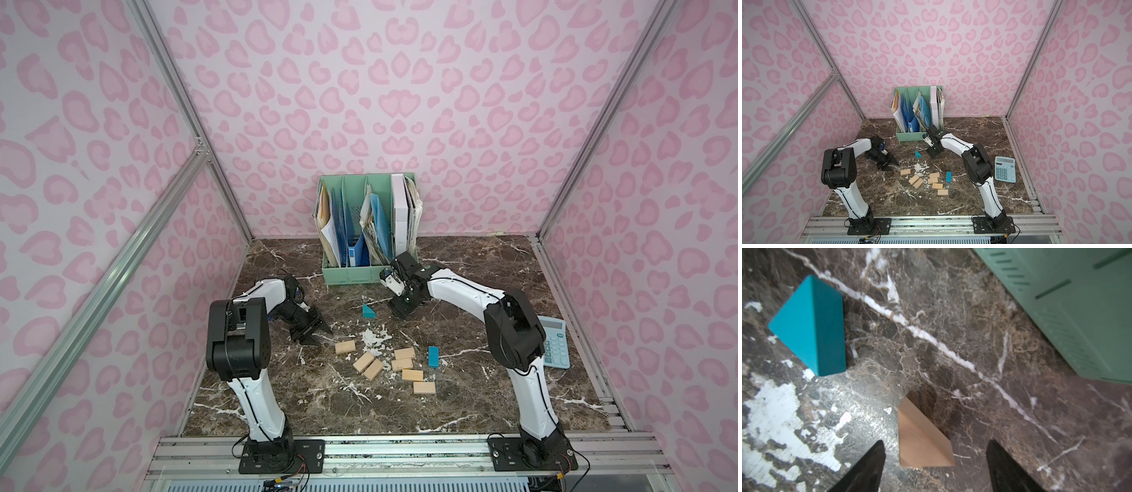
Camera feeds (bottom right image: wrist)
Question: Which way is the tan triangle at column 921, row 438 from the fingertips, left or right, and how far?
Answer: Left 1.1 cm.

